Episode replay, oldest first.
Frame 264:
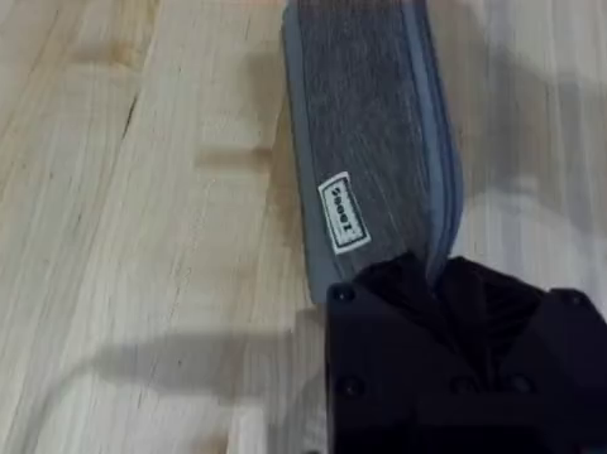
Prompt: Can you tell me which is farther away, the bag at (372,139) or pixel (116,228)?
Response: pixel (116,228)

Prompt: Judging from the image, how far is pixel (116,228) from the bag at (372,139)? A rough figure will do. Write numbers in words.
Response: fifteen centimetres

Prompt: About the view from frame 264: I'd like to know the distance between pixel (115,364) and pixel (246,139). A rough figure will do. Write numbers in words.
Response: fifteen centimetres

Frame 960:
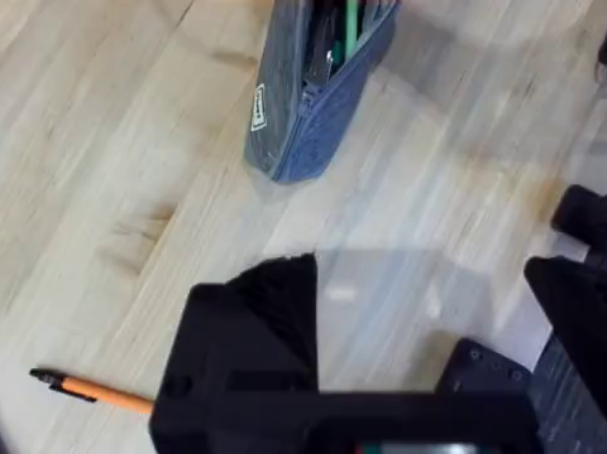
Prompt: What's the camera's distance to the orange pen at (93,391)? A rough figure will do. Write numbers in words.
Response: forty-one centimetres

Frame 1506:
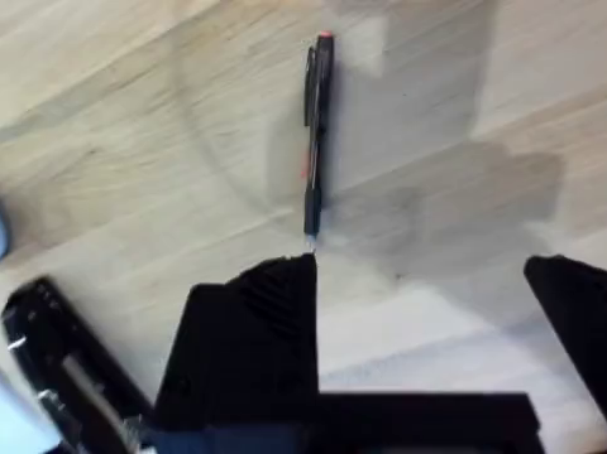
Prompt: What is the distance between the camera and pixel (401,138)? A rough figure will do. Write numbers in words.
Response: twenty-nine centimetres

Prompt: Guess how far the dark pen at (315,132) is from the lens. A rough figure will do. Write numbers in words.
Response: twenty-nine centimetres

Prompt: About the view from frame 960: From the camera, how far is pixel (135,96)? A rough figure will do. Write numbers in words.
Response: forty-five centimetres

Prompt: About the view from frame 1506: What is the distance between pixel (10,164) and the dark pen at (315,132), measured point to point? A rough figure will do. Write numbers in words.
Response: twenty-three centimetres

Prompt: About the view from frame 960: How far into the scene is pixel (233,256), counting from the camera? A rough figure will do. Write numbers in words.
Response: forty-three centimetres

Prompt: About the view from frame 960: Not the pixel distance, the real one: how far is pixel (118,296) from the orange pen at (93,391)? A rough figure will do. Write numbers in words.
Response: eight centimetres

